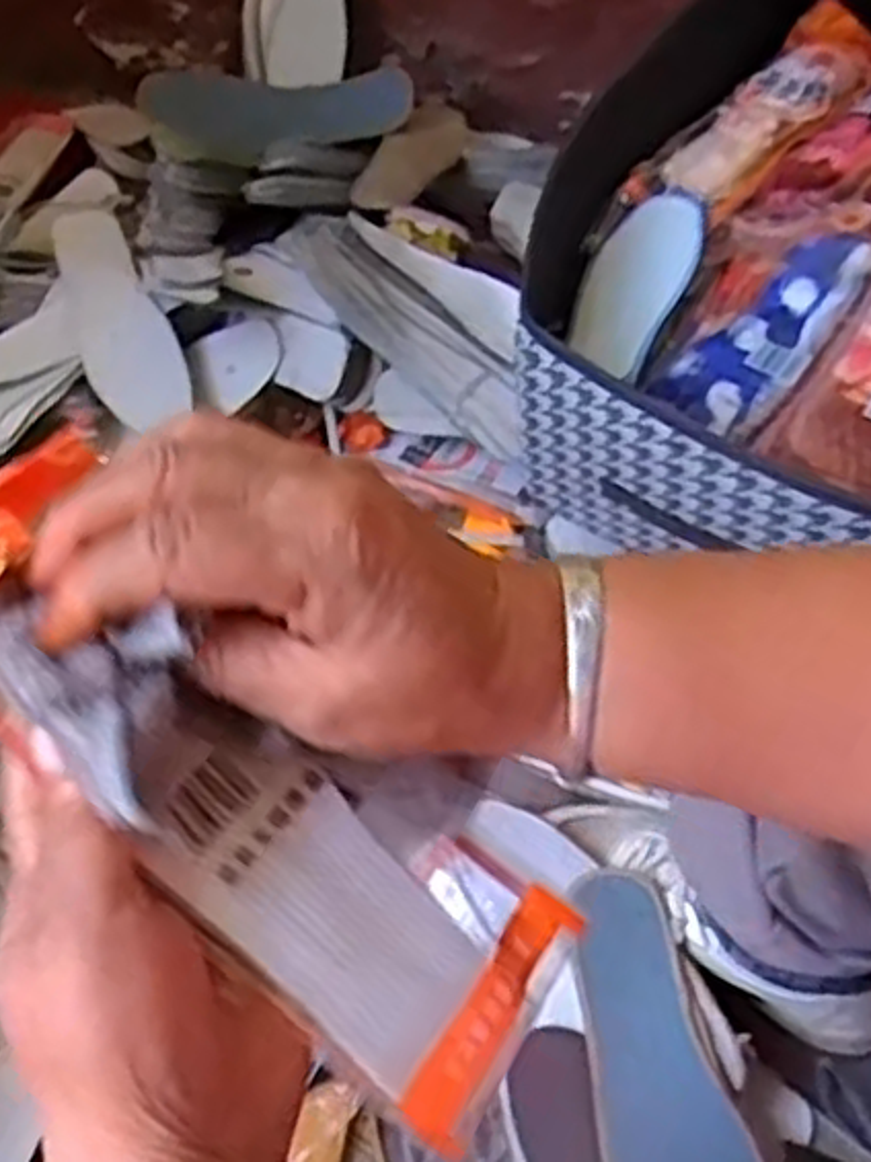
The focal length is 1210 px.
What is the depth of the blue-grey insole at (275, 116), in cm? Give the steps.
Opposite edges: (135, 106), (414, 99)
Actual span ≈ 25.4 cm
Span in the image = √((414 - 135)² + (106 - 99)²) = 279 px
Depth = focal length · actual span / span in the image = 1210 · 25.4 / 279 = 110.2 cm
